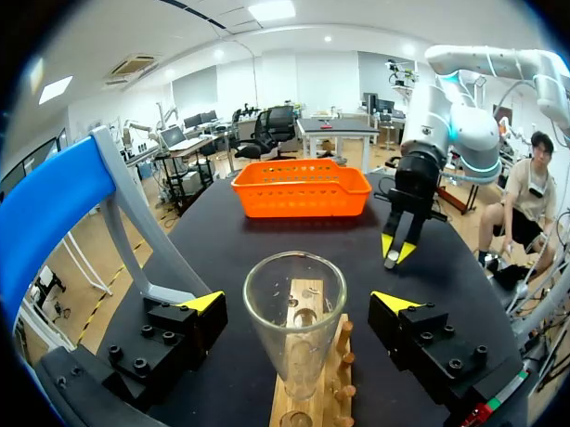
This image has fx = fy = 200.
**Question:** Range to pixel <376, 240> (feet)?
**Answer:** 1.1

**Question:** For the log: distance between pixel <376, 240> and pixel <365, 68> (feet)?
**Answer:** 18.0

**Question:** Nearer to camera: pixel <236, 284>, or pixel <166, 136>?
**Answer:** pixel <236, 284>

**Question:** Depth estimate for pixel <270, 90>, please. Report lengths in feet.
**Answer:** 14.0

